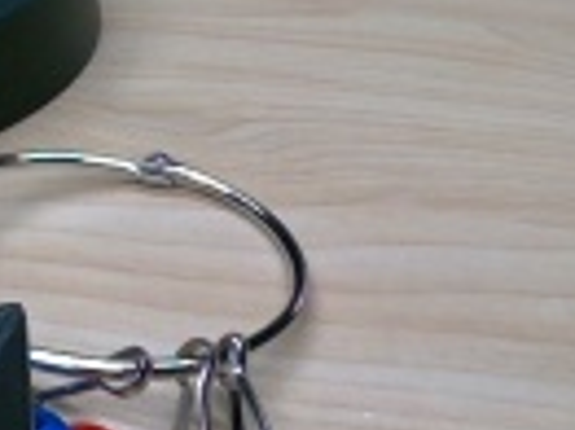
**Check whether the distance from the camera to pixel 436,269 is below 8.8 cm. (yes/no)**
no

